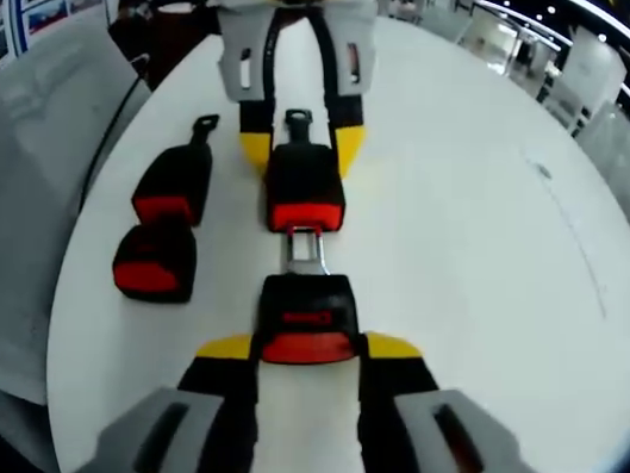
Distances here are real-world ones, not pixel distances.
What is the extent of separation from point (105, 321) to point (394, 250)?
209mm

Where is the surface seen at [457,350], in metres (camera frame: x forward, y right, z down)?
(0.133, 0.094, 0.075)

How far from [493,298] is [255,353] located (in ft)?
0.565

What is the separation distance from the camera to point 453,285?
158 mm

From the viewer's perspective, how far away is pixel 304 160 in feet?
0.563

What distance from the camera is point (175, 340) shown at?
12.3 centimetres

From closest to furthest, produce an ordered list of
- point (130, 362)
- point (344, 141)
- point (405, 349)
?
point (405, 349)
point (130, 362)
point (344, 141)

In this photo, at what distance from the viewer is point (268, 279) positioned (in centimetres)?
13.1

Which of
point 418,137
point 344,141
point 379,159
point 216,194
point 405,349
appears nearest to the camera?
point 405,349

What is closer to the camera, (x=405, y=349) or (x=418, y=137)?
(x=405, y=349)

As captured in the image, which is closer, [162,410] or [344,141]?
[162,410]

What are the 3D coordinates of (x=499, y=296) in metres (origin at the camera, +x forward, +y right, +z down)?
(0.155, 0.146, 0.048)

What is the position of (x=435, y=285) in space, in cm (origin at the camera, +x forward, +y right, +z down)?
(15.8, 8.3, 3.4)

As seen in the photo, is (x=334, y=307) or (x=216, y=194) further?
(x=216, y=194)

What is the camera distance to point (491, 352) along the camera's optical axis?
0.430ft

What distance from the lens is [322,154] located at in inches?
7.01

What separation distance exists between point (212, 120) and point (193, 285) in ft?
0.603

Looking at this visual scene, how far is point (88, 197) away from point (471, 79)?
809mm

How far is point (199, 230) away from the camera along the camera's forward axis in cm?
16.5

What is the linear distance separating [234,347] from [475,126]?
40.8cm

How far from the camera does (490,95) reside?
428mm

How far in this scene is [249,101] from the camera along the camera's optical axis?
13.6 cm

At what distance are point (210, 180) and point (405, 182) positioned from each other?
167 millimetres
